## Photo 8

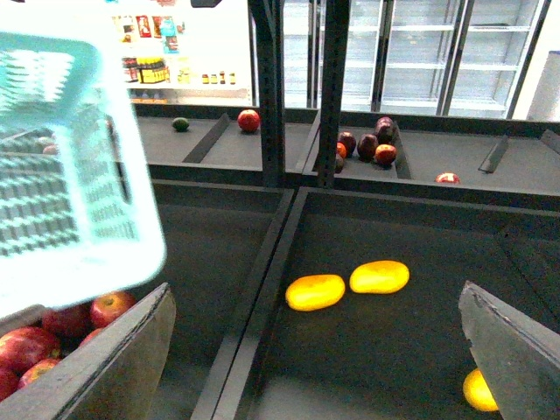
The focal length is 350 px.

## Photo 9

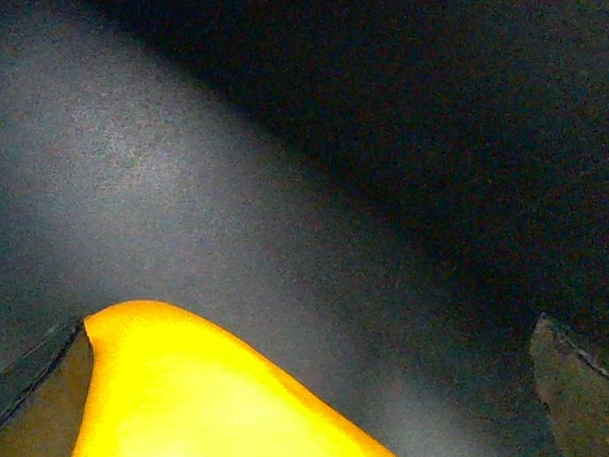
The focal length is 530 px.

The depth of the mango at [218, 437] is 8.5 centimeters.
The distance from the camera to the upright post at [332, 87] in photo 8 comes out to 81.8 centimeters.
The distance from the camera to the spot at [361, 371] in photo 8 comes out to 54.8 centimeters.
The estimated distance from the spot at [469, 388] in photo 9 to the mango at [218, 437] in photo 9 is 7.9 centimeters.
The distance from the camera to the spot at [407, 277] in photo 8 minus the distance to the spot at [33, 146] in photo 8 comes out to 22.7 centimeters.
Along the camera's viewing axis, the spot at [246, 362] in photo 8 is 49.4 centimeters out.
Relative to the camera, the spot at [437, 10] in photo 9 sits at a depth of 18.7 centimeters.
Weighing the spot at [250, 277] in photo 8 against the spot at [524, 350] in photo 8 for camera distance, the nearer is the spot at [524, 350] in photo 8.
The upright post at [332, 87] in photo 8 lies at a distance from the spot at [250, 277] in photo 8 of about 48.1 centimeters.
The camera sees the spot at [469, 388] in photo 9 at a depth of 14.1 centimeters.
